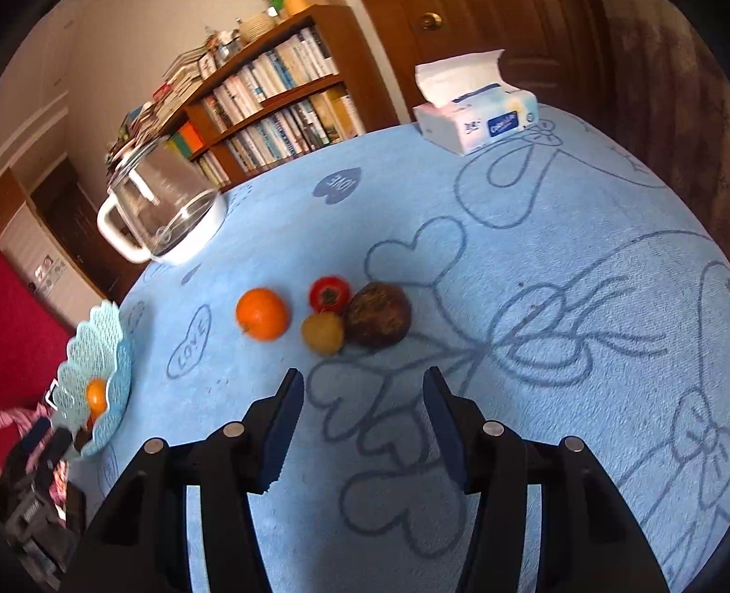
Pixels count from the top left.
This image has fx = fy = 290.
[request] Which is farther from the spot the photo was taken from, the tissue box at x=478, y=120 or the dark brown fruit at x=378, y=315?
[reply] the tissue box
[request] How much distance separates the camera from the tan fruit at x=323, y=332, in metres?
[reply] 0.16 m
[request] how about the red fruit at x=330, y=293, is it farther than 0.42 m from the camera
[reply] nope
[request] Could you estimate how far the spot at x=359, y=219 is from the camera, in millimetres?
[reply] 249 mm
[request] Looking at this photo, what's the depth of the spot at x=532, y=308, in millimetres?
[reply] 140 mm
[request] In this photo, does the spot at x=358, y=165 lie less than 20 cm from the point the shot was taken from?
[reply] nope
